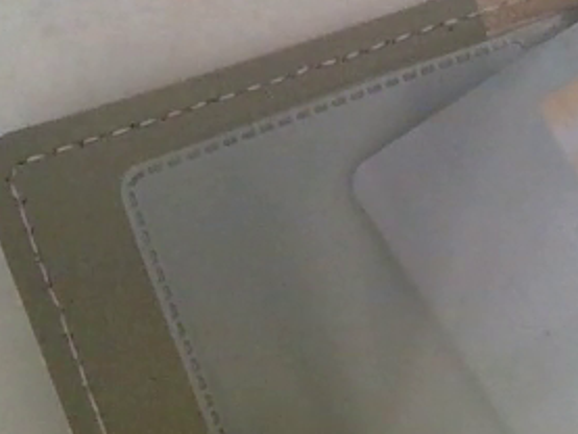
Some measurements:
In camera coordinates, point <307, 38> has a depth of 0.094 m.
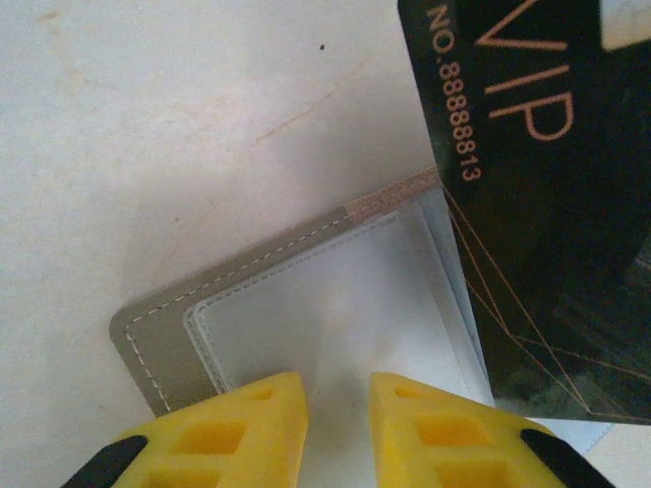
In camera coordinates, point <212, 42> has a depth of 0.086 m.
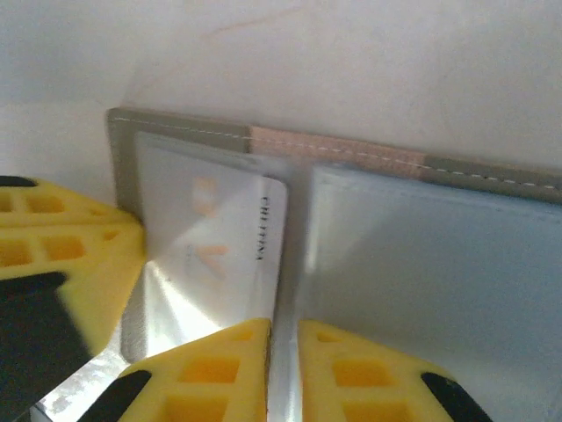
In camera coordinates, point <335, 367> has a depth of 0.070 m.
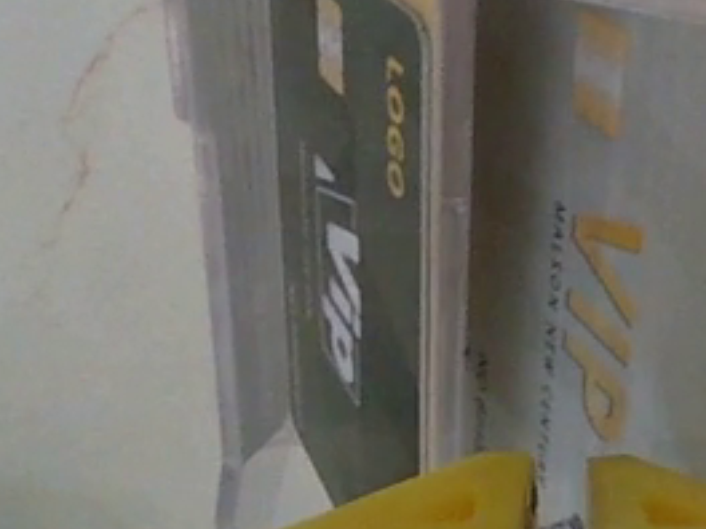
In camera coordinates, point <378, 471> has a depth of 0.138 m.
